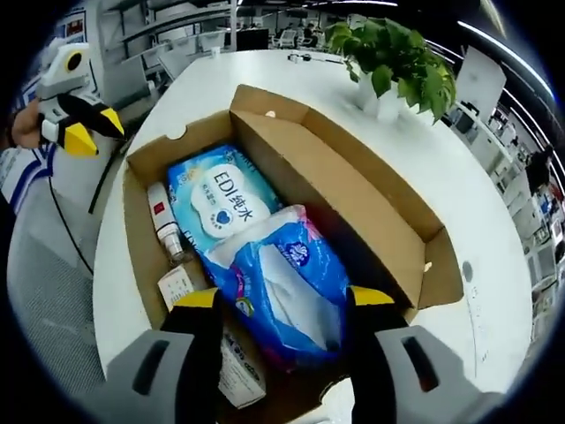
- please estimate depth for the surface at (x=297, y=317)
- The image puts the surface at (x=297, y=317) at a depth of 108 mm.
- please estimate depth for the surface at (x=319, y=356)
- The image puts the surface at (x=319, y=356) at a depth of 97 mm.
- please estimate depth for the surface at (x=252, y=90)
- The image puts the surface at (x=252, y=90) at a depth of 217 mm.
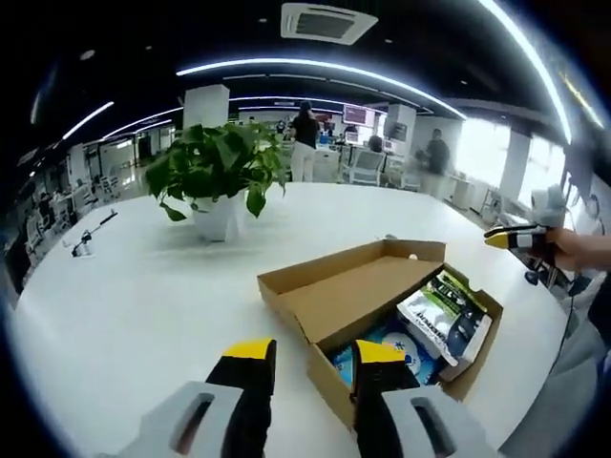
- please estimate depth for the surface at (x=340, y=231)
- The image puts the surface at (x=340, y=231) at a depth of 573 mm.
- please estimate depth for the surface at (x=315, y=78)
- The image puts the surface at (x=315, y=78) at a depth of 3442 mm.
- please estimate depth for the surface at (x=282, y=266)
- The image puts the surface at (x=282, y=266) at a depth of 417 mm.
